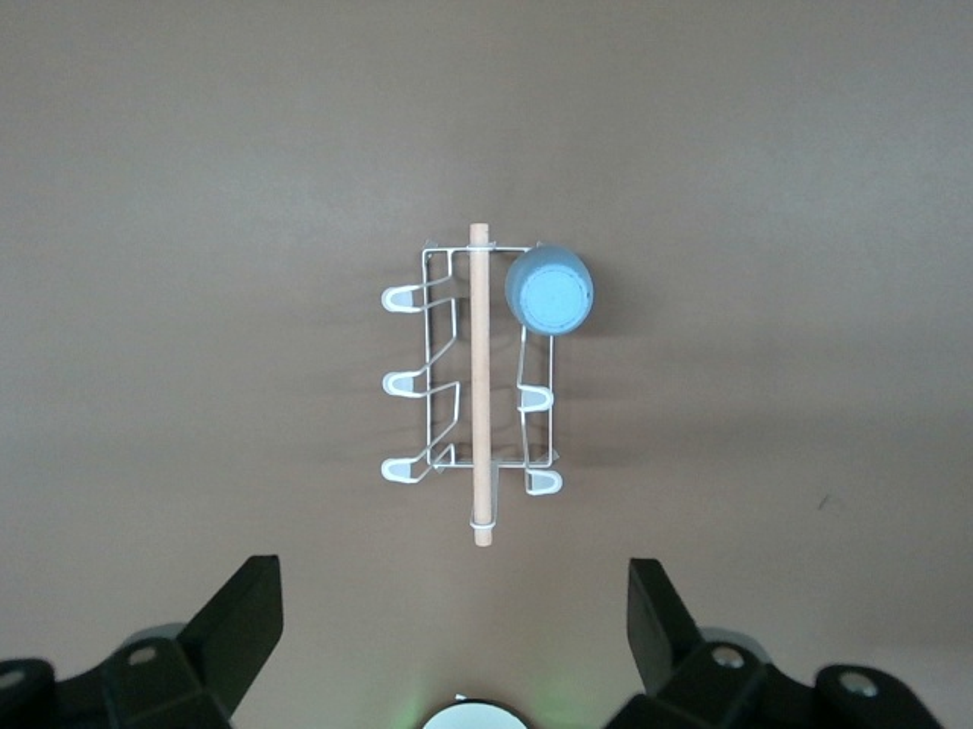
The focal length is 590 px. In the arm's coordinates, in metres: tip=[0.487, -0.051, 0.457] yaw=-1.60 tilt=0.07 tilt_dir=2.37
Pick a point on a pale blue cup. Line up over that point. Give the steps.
Pale blue cup: at (549, 281)
Where the gripper would land: (502, 369)
Offset right in the image ~ 0.041 m
Offset up in the image ~ 0.089 m
Image right, in the arm's axes = (cos(yaw), sin(yaw)) = (cos(-1.60), sin(-1.60)) = (-0.029, -1.000)
Image up, in the arm's axes = (-sin(yaw), cos(yaw)) = (1.000, -0.029)
Move = offset right * image right + offset up * image up = 0.041 * (-0.029, -1.000) + 0.089 * (1.000, -0.029) = (0.088, -0.044) m
Target = tip + move = (0.487, -0.051) + (0.088, -0.044) = (0.575, -0.095) m
Length of the move = sqrt(0.088**2 + (-0.044)**2) = 0.098 m
Already lined up (within 0.02 m)? 0.098 >= 0.02, so no
